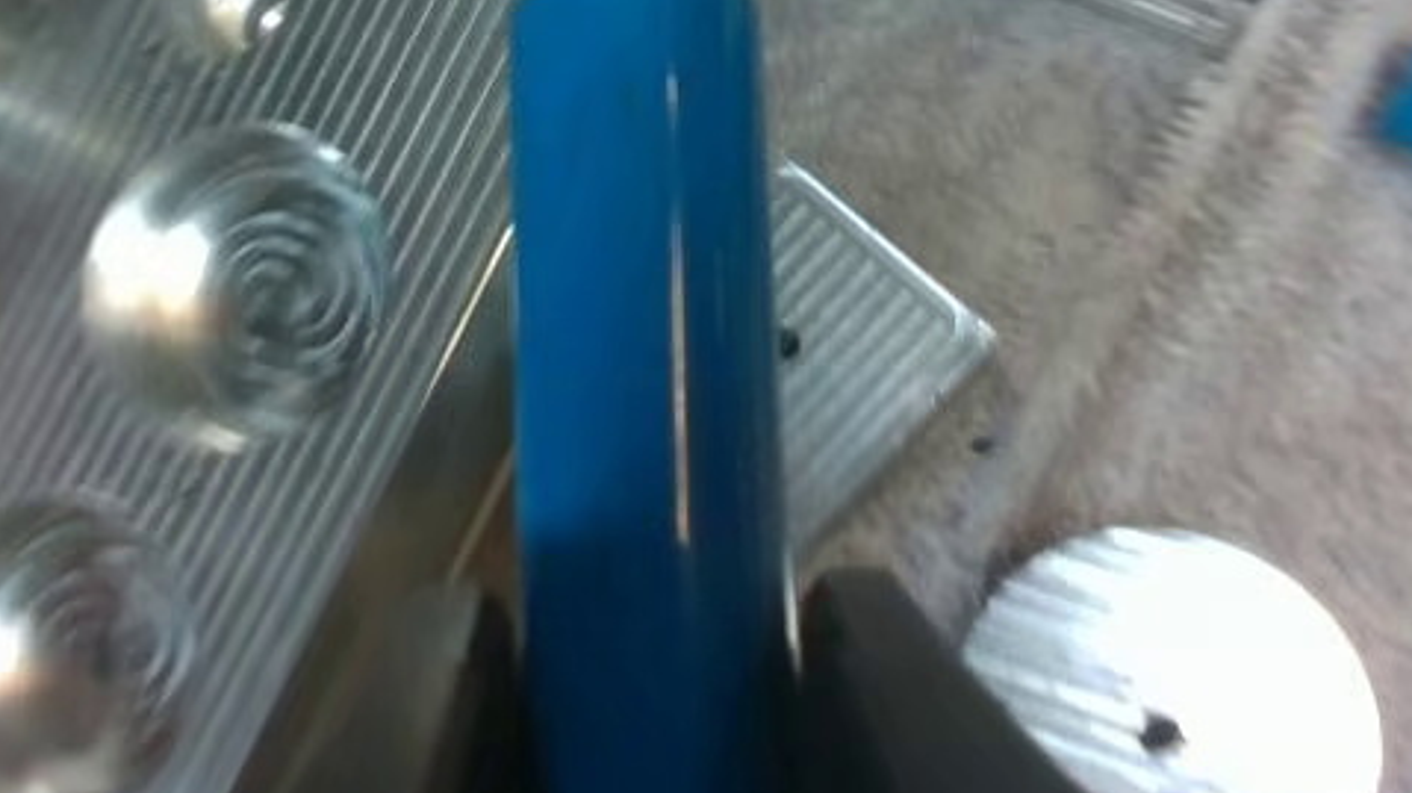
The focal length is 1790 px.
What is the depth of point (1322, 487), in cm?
24.5
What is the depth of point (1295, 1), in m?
0.254
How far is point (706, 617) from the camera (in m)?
0.088
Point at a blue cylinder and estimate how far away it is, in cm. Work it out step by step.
Pixel: (644, 311)
Endpoints: (513, 414), (775, 399)
Apparent size = √((775 - 513)² + (414 - 399)²) = 262 px
True size ≈ 1.4 cm
Distance from the camera = focal length × true size / apparent size = 1790 × 1.4 / 262 = 9.6 cm
